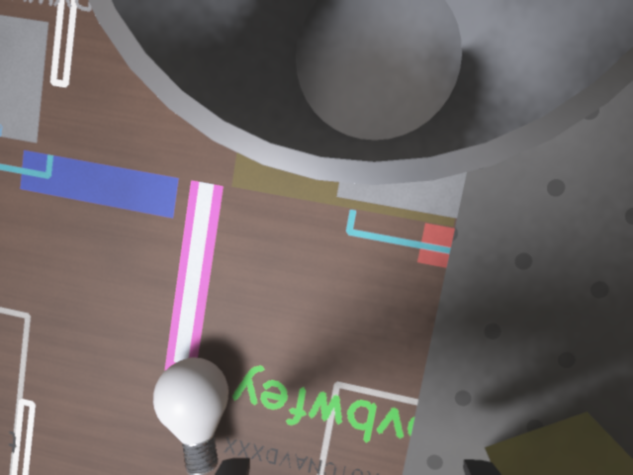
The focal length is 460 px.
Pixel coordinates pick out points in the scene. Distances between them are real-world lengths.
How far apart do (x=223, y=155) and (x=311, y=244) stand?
46 millimetres

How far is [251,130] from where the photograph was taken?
6.6cm

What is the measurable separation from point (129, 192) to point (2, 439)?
0.391 feet

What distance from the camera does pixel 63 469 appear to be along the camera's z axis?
0.191 meters

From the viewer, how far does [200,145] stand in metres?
0.170

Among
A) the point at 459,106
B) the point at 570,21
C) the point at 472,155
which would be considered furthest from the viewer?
the point at 459,106

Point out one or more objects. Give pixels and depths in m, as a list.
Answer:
- bulb [193,409]: 0.154 m

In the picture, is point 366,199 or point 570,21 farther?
point 366,199

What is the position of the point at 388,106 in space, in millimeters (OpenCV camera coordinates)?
(24, -44, 157)

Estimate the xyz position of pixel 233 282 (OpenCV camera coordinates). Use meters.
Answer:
(-0.031, 0.017, 0.174)

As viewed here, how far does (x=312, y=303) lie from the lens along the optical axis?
0.171 m

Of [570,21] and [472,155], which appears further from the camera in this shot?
[570,21]

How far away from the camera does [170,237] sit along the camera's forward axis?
0.575 ft

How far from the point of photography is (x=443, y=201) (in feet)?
0.530

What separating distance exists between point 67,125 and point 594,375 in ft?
0.696

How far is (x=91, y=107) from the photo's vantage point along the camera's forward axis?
0.174 metres

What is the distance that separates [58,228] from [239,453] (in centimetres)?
11.3

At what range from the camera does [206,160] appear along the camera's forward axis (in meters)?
0.170
